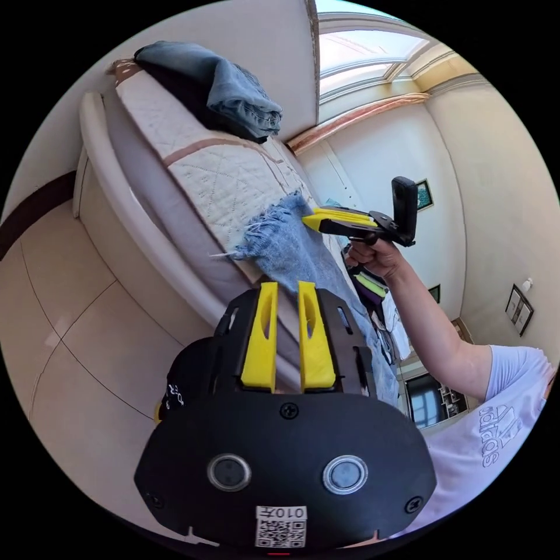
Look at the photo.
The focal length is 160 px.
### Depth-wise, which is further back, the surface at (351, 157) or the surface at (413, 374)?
surface at (413, 374)

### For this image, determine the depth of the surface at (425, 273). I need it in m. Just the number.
2.99

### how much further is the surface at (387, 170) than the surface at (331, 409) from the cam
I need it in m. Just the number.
2.10

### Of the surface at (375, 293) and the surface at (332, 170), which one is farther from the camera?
surface at (332, 170)

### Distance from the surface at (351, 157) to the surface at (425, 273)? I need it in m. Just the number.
3.04

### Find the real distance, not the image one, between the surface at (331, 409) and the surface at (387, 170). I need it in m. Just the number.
3.53

